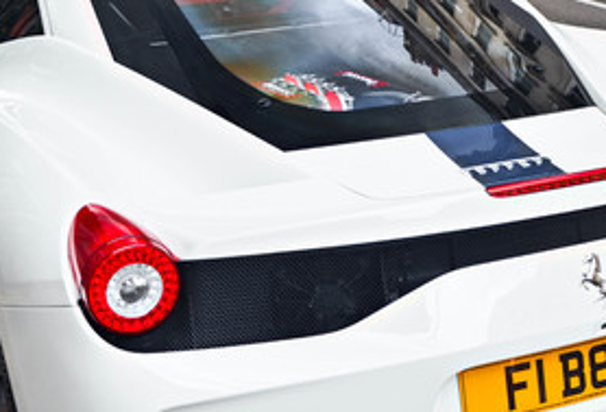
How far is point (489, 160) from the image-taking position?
290 centimetres

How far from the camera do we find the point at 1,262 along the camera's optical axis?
292 centimetres

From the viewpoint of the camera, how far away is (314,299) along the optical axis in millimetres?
2613

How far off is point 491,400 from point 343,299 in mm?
397

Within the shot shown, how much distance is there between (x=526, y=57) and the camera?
360 centimetres

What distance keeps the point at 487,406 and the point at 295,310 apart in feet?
1.54

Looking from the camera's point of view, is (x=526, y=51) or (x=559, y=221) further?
(x=526, y=51)

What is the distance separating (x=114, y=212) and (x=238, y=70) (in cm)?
77

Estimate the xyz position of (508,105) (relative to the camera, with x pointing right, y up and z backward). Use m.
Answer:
(0.52, 0.25, -3.26)

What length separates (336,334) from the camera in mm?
2603

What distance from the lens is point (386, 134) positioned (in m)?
3.04

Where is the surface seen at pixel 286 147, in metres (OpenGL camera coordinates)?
(-0.04, 0.13, -2.94)

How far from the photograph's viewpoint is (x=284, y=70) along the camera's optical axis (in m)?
3.33

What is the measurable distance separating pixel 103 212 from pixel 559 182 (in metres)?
0.98

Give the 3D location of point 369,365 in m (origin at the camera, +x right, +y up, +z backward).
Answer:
(0.13, -0.32, -2.59)

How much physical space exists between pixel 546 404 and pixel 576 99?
90cm

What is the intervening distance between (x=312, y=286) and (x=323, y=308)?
1.9 inches

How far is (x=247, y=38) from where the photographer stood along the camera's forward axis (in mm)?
3454

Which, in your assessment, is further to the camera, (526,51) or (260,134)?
(526,51)

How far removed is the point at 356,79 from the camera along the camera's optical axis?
3.34 meters

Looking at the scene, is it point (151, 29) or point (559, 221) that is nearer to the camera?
point (559, 221)
